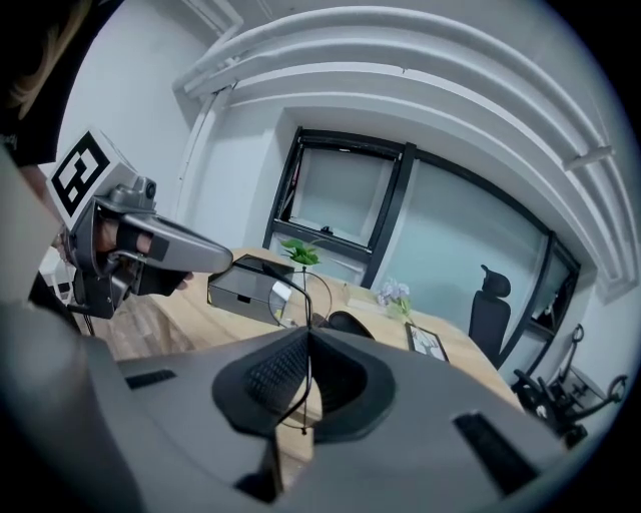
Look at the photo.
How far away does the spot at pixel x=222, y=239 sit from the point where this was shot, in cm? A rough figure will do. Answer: I'd say 111 cm.
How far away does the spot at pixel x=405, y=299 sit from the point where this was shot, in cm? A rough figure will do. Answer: I'd say 52 cm.
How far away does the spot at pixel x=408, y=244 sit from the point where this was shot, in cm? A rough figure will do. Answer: I'd say 104 cm.
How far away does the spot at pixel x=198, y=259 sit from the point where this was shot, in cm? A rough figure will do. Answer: I'd say 11 cm.
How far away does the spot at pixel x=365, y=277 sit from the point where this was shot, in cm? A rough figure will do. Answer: I'd say 105 cm.
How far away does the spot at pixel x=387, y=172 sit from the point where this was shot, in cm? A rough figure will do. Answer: I'd say 106 cm.
